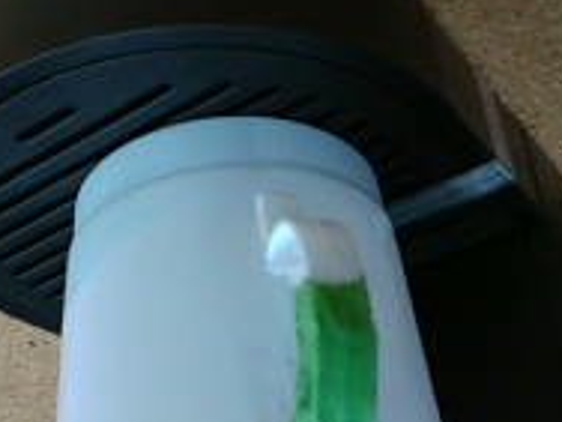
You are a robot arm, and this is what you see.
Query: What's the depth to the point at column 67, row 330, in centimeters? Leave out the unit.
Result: 16.0
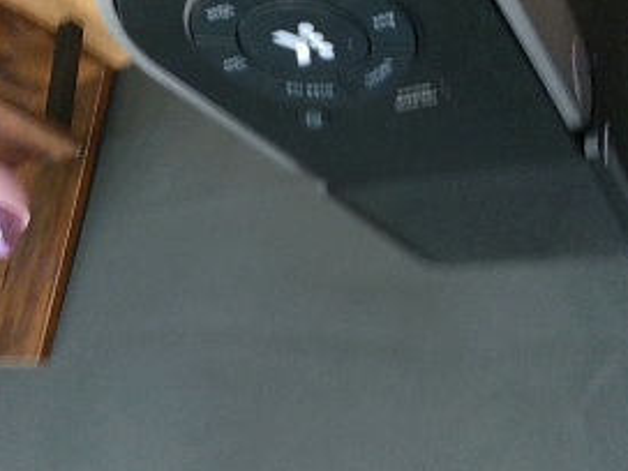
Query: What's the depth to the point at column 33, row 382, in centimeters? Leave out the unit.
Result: 74.4
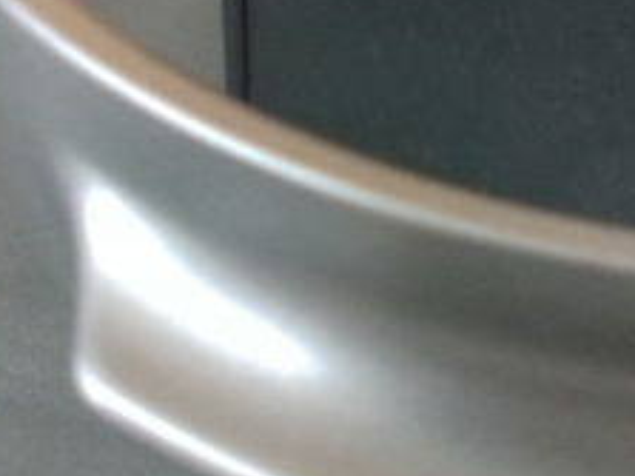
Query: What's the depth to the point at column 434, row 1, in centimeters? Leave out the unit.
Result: 18.0
